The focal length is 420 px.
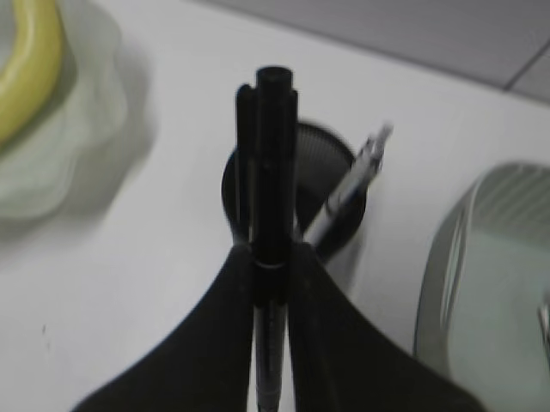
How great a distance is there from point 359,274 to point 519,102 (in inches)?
8.32

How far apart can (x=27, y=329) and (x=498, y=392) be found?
12.76 inches

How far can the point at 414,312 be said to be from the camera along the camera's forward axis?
30.8 centimetres

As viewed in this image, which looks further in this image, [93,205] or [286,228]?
[93,205]

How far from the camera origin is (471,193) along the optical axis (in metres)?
0.269

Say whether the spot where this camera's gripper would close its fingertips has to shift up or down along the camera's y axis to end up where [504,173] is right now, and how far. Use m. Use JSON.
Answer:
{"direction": "up", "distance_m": 0.036}

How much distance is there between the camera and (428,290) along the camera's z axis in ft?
0.946

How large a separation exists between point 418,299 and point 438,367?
7.3 centimetres

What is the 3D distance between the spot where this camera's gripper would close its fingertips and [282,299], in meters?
0.009

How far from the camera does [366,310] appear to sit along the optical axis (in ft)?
1.005

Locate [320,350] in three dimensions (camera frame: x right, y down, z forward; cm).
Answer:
(0.7, 2.7, 7.1)

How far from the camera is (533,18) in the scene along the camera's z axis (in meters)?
0.301

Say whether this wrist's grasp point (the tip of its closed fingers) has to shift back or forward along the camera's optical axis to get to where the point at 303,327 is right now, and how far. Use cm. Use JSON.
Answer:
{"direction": "back", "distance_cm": 3.5}

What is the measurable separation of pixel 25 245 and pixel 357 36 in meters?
0.307

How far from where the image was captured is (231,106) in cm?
35.4

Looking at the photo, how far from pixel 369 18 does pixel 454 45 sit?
70mm

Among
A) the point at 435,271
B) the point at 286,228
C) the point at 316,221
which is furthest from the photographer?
the point at 435,271

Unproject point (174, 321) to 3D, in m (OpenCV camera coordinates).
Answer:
(-0.072, 0.092, 0.296)

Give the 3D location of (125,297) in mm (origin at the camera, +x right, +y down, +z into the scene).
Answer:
(-107, 75, 299)

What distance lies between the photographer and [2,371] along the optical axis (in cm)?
27.8

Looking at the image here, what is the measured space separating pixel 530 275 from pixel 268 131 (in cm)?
31.3

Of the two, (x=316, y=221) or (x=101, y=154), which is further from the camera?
(x=101, y=154)

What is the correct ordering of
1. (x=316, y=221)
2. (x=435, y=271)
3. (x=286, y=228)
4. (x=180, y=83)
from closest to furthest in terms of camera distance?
(x=286, y=228)
(x=316, y=221)
(x=435, y=271)
(x=180, y=83)

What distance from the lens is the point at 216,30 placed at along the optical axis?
0.377m

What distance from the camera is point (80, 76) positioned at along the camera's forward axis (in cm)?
34.9

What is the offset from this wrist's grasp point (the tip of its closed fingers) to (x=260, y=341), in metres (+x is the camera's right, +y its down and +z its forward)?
(-0.004, 0.020, 0.005)

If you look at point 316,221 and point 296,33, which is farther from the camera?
point 296,33
